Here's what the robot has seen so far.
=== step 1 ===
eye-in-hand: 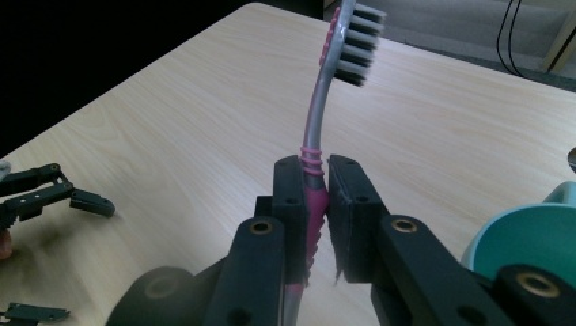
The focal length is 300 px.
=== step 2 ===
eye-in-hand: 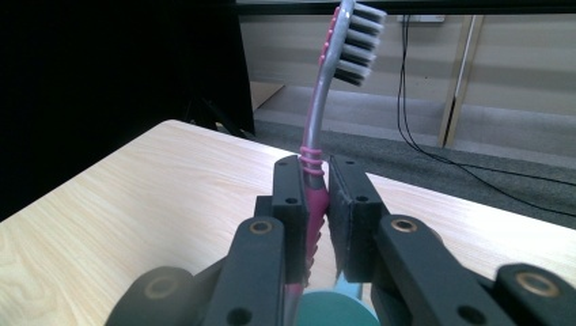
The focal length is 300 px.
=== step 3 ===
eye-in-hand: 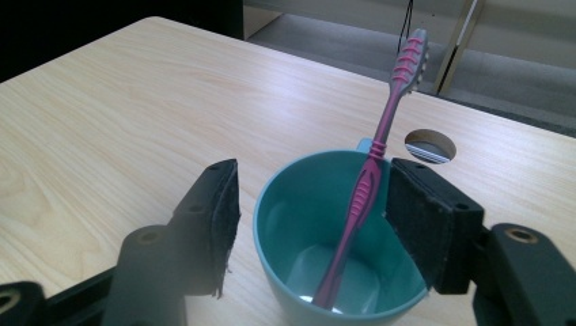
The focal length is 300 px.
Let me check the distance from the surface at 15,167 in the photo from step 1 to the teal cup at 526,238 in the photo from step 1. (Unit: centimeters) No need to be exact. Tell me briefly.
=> Looks like 54 cm.
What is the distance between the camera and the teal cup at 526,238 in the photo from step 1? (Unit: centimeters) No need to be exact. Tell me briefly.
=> 16 cm or so.
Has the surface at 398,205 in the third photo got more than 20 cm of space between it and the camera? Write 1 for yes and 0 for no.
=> 0
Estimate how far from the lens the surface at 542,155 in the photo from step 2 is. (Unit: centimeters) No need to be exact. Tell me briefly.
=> I'd say 133 cm.
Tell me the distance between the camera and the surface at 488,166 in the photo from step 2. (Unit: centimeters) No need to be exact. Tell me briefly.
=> Around 136 cm.
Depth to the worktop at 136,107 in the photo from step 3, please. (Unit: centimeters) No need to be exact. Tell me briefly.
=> Estimated at 37 cm.
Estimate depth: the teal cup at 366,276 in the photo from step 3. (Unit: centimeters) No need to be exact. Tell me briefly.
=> 21 cm.
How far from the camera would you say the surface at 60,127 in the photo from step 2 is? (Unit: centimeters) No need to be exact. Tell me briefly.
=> Estimated at 100 cm.
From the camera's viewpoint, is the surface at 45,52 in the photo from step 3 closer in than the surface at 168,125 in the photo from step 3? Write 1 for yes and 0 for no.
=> 0
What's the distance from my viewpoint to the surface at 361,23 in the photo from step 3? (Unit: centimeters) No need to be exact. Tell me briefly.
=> Somewhere near 140 cm.
